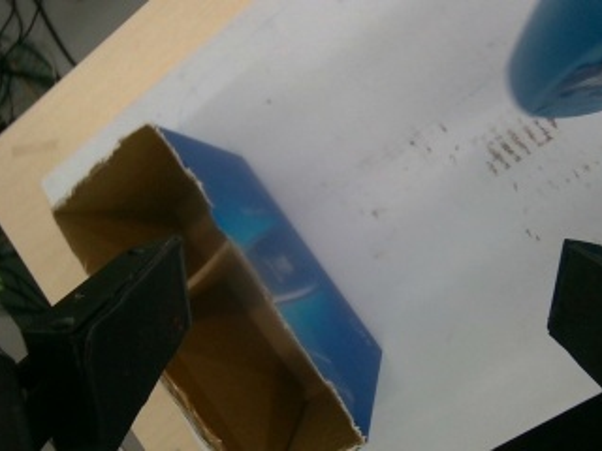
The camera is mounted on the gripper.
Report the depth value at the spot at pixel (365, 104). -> Somewhere near 396 mm.
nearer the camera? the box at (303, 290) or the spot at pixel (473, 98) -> The box at (303, 290).
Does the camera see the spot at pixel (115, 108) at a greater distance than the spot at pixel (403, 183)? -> yes
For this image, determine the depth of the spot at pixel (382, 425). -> Depth: 411 mm.
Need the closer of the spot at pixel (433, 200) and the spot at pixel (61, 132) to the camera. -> The closer one is the spot at pixel (433, 200).
